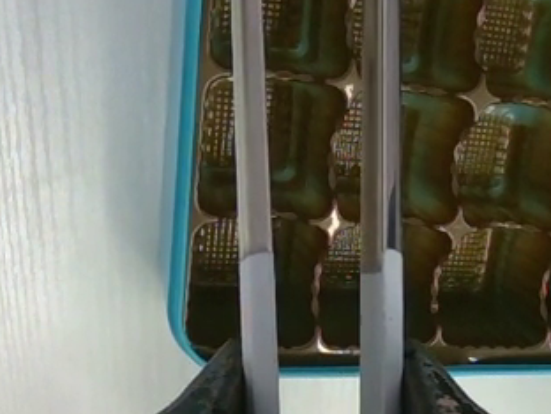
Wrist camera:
The distance from the camera to the spot at pixel [391, 301] is 120 mm.
From the look of it, the spot at pixel [249, 84] is 138 mm from the camera.
Checking the spot at pixel [136, 291] against the spot at pixel [203, 52], the farther from the camera turns out to be the spot at pixel [136, 291].
